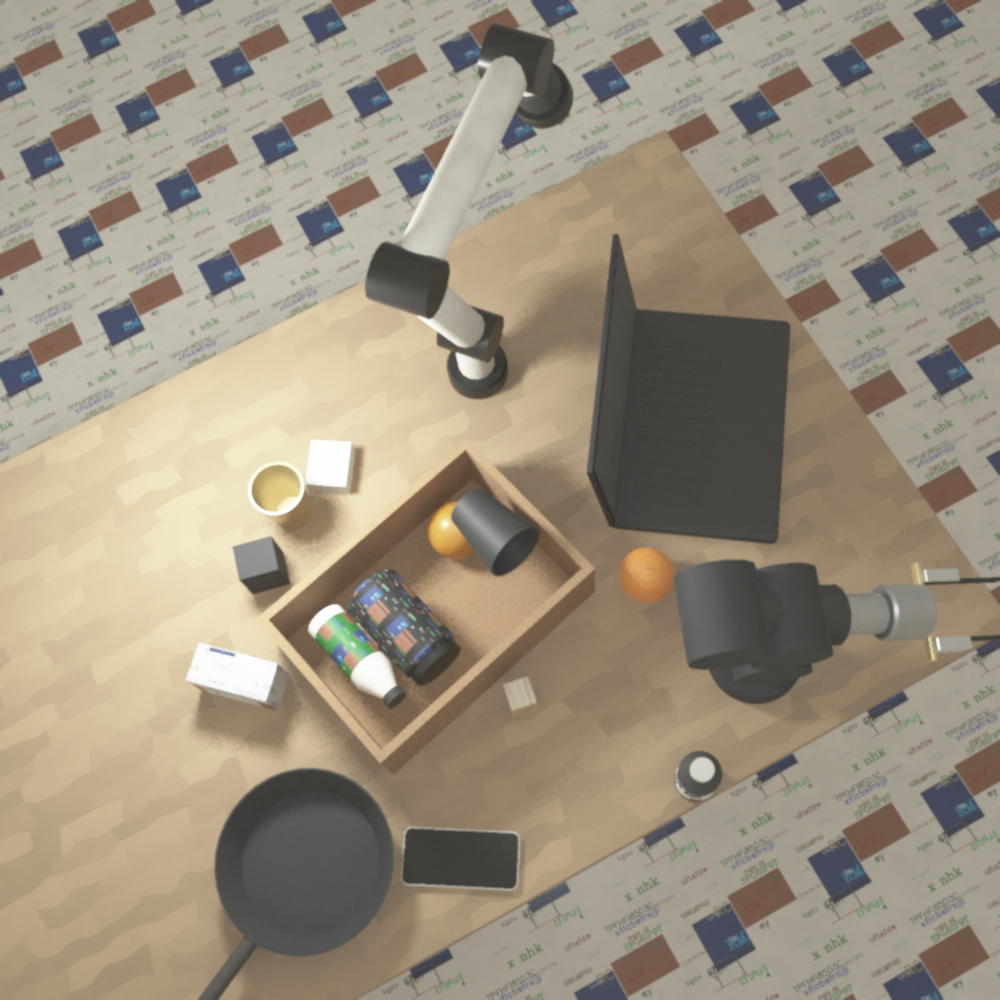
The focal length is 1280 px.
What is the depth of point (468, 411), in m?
1.930
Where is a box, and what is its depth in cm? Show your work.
Pixel: (238, 676)
Opposite edges: (192, 664), (284, 689)
Apparent span = √((284 − 192)² + (689 − 664)²) = 95 px
Physical span ≈ 12.9 cm
Depth = focal length × physical span / apparent span = 1280 × 12.9 / 95 = 173.8 cm
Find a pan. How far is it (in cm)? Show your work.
Pixel: (300, 866)
Opposite edges: (215, 878), (384, 898)
Apparent span = √((384 − 215)² + (898 − 878)²) = 170 px
Physical span ≈ 22.6 cm
Depth = focal length × physical span / apparent span = 1280 × 22.6 / 170 = 170.2 cm
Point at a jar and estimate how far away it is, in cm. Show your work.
Pixel: (403, 627)
Opposite edges: (363, 583), (443, 670)
Apparent span = √((443 − 363)² + (670 − 583)²) = 118 px
Physical span ≈ 15.8 cm
Depth = focal length × physical span / apparent span = 1280 × 15.8 / 118 = 171.4 cm
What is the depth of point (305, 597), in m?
1.756
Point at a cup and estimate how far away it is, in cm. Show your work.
Pixel: (280, 494)
Opposite edges: (258, 470), (308, 520)
Apparent span = √((308 − 258)² + (520 − 470)²) = 71 px
Physical span ≈ 10.5 cm
Depth = focal length × physical span / apparent span = 1280 × 10.5 / 71 = 189.3 cm
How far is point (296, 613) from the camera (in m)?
1.777
